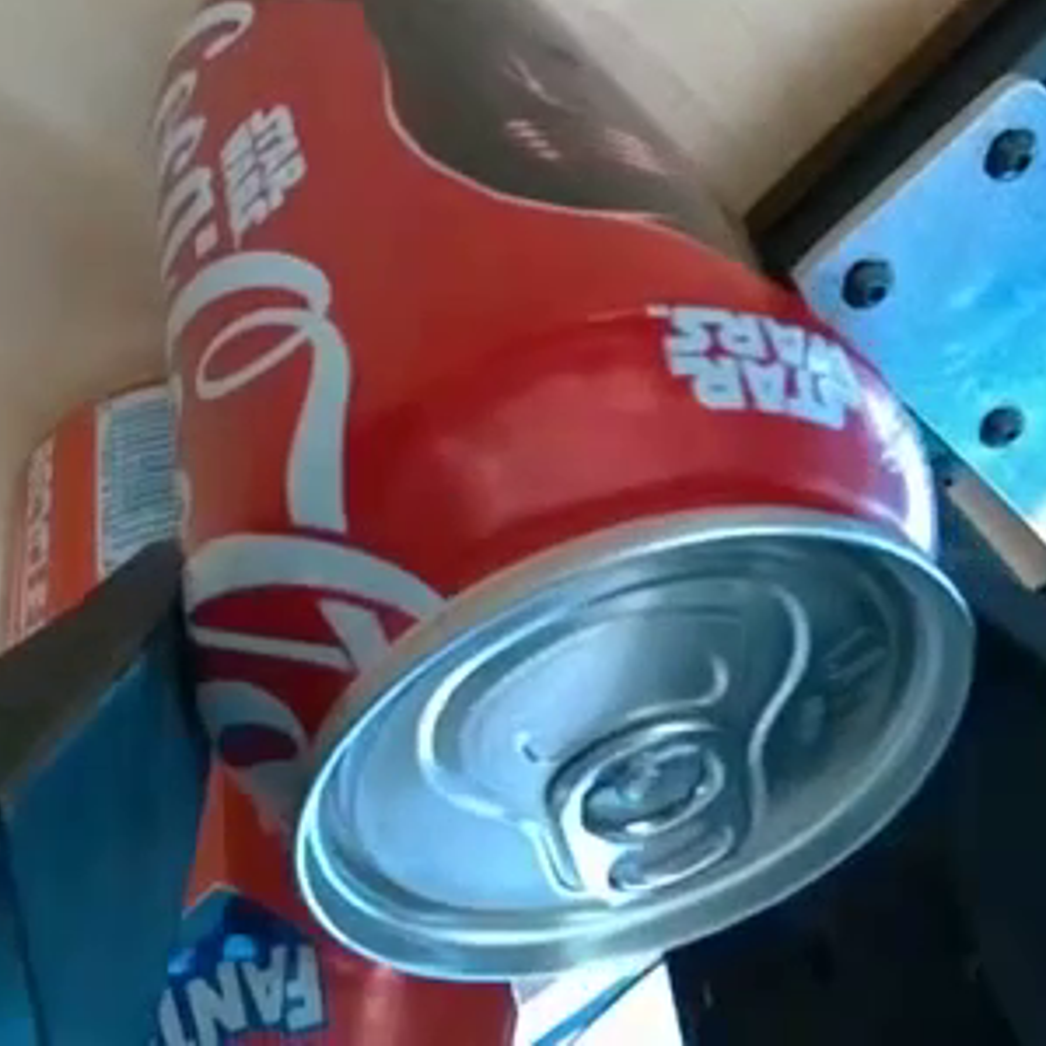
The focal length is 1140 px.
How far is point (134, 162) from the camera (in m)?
0.18
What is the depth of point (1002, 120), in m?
0.18
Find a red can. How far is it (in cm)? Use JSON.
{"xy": [512, 627], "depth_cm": 7.8}
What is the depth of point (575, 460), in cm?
7.6
